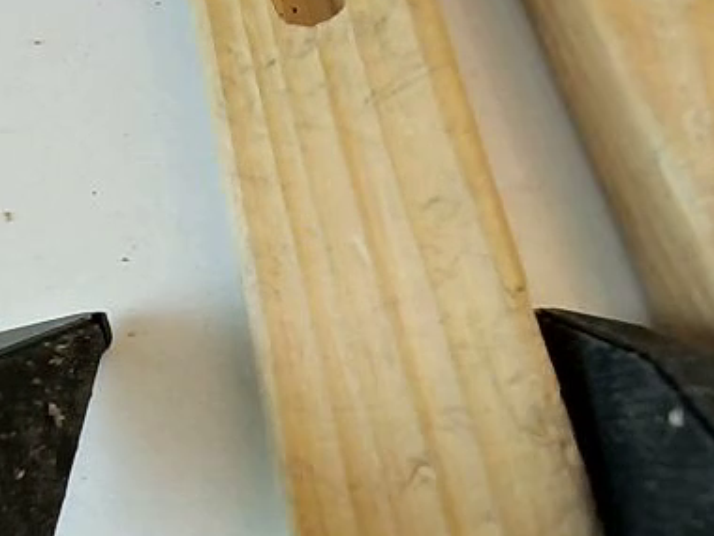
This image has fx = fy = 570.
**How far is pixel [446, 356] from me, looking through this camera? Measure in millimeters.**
76 mm

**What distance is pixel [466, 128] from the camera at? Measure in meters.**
0.092 m

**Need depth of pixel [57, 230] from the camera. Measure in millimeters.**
107 mm

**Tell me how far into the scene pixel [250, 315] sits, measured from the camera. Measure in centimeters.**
8.8 cm

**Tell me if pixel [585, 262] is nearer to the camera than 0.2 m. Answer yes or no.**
Yes

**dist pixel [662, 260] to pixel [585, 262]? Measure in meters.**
0.022 m

